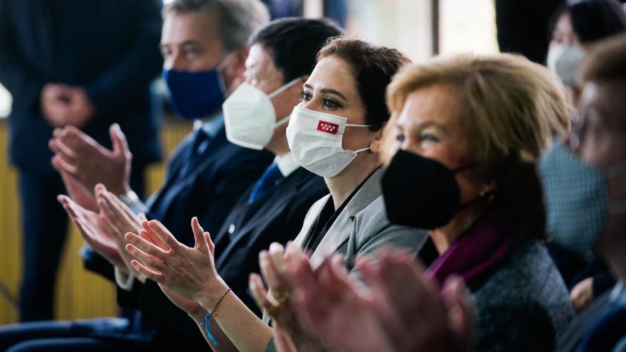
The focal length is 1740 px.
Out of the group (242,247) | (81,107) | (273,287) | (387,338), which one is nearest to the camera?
(387,338)

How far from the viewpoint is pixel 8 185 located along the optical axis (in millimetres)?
9249

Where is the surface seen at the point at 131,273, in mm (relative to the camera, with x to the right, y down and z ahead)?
(-524, 281, 5015)

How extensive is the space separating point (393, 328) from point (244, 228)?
2433mm

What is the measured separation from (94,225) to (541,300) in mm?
2669

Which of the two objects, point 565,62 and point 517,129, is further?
point 565,62

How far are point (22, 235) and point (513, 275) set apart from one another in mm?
6132

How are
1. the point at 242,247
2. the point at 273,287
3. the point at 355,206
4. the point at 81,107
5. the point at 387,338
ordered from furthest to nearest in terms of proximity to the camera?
the point at 81,107 → the point at 242,247 → the point at 355,206 → the point at 273,287 → the point at 387,338

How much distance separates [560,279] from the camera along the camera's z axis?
2.85 m

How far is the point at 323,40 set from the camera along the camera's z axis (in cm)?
478

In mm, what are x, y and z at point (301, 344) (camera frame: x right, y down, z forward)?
(-18, 270, 2792)

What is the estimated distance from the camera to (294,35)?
4.80 meters

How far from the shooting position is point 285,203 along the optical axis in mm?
4462

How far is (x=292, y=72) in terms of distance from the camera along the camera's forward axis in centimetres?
482

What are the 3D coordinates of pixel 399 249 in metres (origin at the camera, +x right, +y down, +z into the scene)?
(0.16, 0.14, 3.31)

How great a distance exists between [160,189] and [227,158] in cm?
70

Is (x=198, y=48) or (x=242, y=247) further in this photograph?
(x=198, y=48)

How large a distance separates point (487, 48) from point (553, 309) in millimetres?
6093

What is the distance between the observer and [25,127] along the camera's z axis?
816 cm

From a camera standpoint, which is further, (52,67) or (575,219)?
(52,67)

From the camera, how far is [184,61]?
626 cm

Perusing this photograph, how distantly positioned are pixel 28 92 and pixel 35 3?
16.7 inches

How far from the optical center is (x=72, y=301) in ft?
30.5
